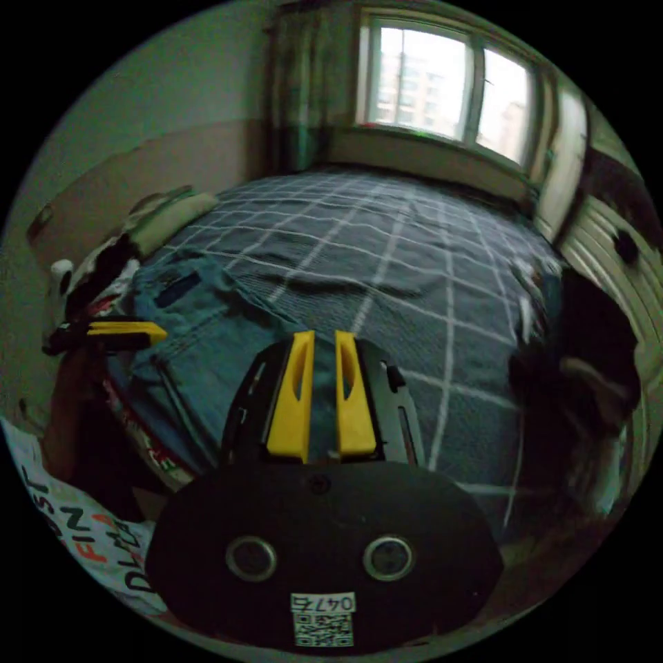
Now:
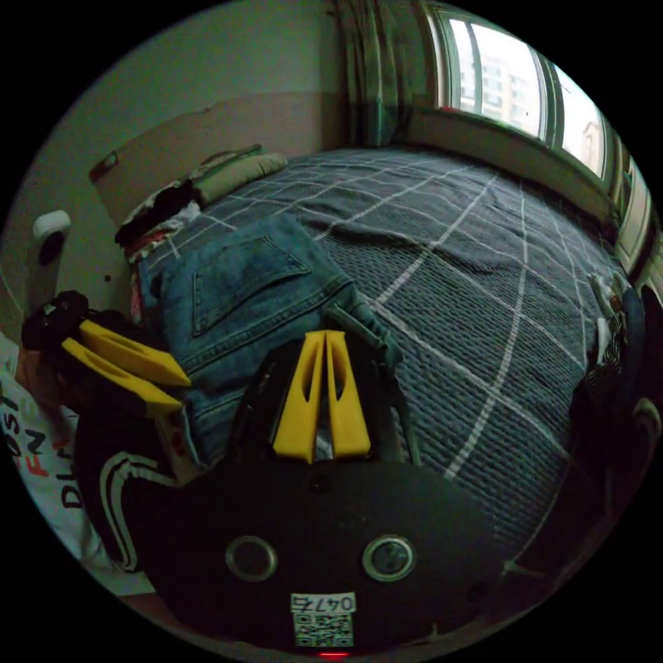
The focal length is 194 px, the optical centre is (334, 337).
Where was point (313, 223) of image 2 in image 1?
[267, 276]
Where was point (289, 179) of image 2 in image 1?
[225, 222]
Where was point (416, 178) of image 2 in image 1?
[346, 208]
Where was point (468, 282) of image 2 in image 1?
[408, 307]
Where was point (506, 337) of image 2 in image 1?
[445, 342]
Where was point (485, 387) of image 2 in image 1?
[439, 383]
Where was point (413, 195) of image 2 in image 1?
[347, 229]
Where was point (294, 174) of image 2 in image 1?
[228, 215]
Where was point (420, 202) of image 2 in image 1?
[355, 236]
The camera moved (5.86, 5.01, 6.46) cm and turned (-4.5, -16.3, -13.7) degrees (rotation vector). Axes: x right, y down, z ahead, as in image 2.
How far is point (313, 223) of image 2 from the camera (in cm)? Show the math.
Same point in image 1: (267, 276)
Lens distortion: too large to triangulate
Depth ≈ 38.8 cm
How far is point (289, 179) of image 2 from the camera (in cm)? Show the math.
Same point in image 1: (225, 222)
Lens distortion: too large to triangulate
Depth ≈ 64.8 cm
